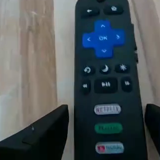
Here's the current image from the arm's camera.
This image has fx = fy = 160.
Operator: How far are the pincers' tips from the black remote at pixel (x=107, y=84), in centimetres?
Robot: Around 2.5 cm
